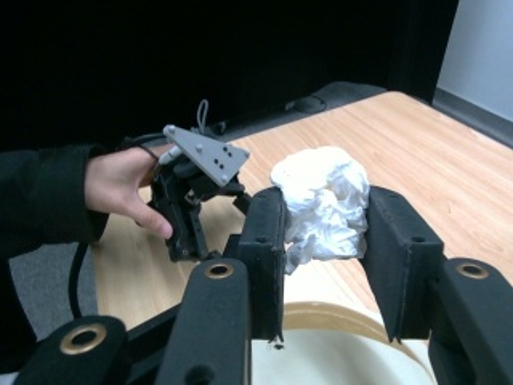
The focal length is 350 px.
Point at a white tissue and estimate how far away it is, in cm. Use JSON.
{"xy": [318, 177], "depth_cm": 9.8}
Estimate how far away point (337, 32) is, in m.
1.618
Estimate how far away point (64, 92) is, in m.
1.209
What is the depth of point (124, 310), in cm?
35.4
